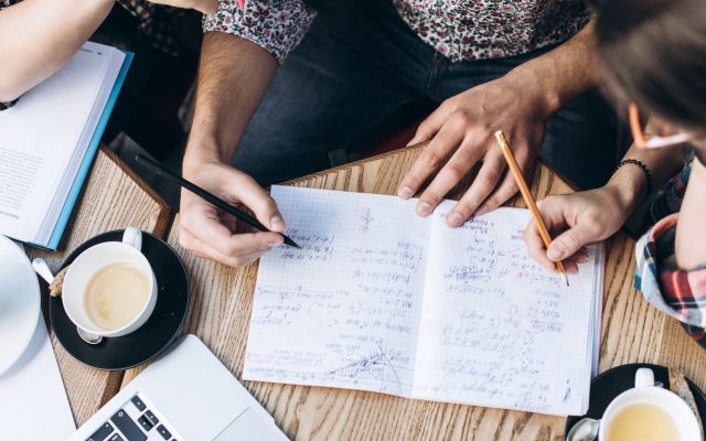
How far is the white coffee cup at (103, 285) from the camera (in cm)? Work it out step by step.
Endpoints: (93, 245), (123, 336)
Actual size ≈ 12.5 cm
Size in pixels = √((123 − 93)² + (336 − 245)²) = 96 px
Focal length ≈ 610 px
Depth = focal length × actual size ÷ size in pixels = 610 × 12.5 ÷ 96 = 79.4 cm
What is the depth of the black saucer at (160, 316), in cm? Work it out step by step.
Endpoints: (48, 300), (188, 300)
Actual size ≈ 18.7 cm
Size in pixels = 188 − 48 = 140 px
Depth = focal length × actual size ÷ size in pixels = 610 × 18.7 ÷ 140 = 81.5 cm
